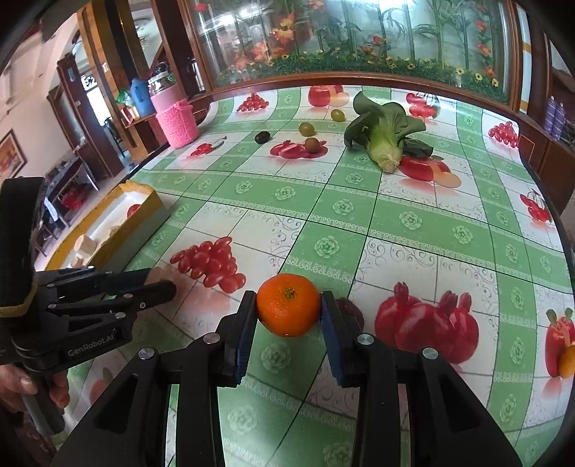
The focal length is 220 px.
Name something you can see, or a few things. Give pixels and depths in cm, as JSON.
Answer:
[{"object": "cabbage", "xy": [385, 139], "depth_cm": 22.3}]

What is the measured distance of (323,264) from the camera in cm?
17.5

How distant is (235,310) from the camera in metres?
0.162

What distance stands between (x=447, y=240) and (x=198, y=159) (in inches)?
15.29

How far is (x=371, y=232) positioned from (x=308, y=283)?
0.100 metres

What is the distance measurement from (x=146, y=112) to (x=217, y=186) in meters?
1.723

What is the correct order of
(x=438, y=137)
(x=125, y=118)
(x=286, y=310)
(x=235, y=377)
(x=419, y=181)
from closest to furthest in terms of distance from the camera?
(x=235, y=377), (x=286, y=310), (x=419, y=181), (x=438, y=137), (x=125, y=118)

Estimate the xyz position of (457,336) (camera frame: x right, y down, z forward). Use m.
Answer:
(0.123, 0.069, 0.111)

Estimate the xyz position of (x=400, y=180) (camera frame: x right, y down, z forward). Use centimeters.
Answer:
(13.3, -6.9, 22.5)

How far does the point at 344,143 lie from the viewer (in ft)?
0.903

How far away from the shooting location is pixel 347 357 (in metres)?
0.070

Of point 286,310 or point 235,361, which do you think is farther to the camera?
point 286,310

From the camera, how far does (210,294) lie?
175mm

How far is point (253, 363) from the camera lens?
5.24 inches

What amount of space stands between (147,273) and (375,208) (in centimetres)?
22.5

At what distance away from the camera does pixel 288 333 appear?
105mm

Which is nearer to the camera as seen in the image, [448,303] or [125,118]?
[448,303]

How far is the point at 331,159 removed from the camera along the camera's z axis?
272 mm
